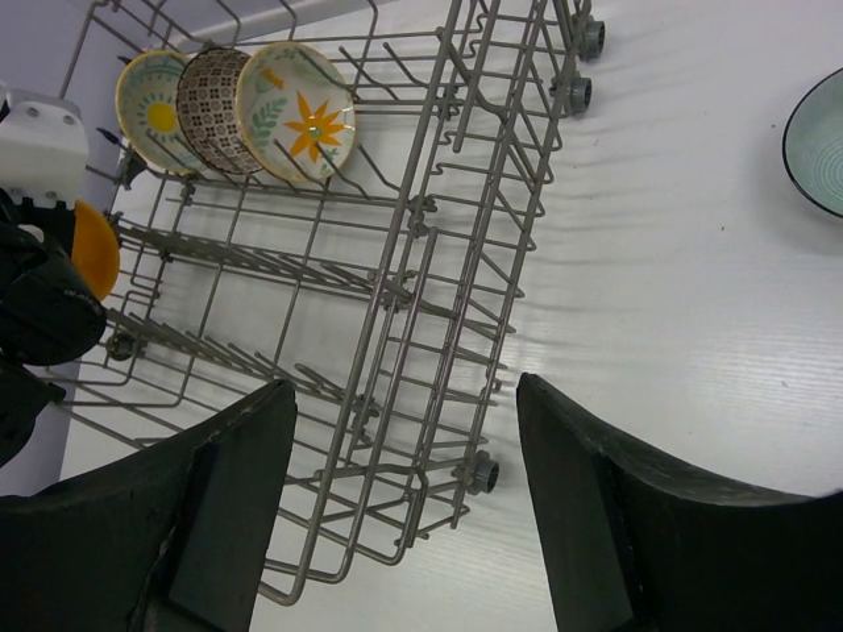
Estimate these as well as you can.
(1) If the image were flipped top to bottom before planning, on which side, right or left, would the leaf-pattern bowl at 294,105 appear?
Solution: left
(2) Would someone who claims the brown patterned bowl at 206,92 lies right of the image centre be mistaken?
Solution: yes
